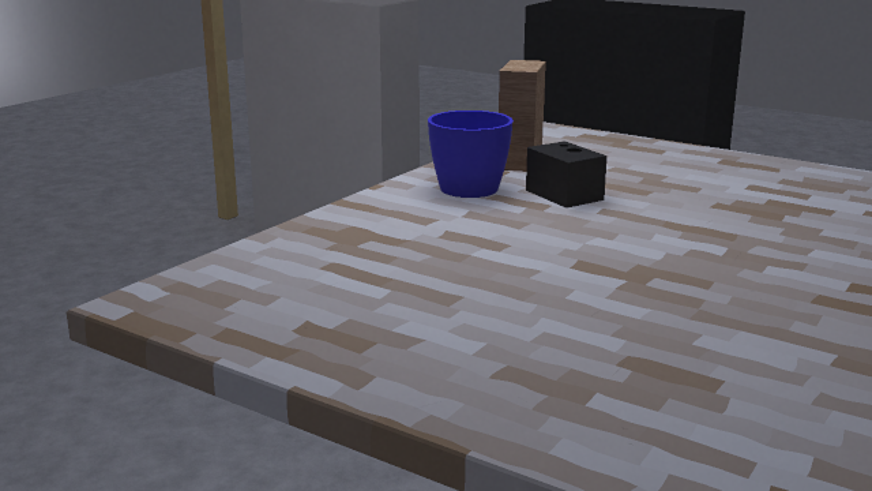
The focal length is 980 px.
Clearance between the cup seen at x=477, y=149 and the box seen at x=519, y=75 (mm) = 41
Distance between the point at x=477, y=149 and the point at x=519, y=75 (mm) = 147
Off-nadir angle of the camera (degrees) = 69
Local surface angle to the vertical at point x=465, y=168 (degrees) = 11
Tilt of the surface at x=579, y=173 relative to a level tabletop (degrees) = 90
